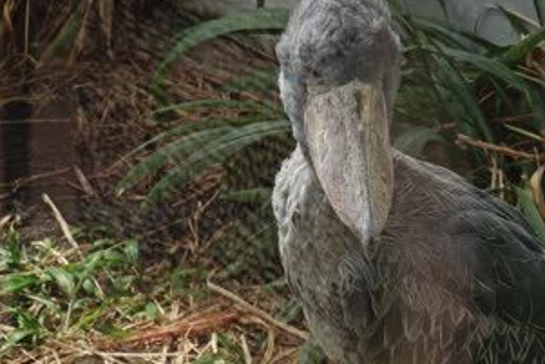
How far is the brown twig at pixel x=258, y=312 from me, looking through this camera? 212.7 cm
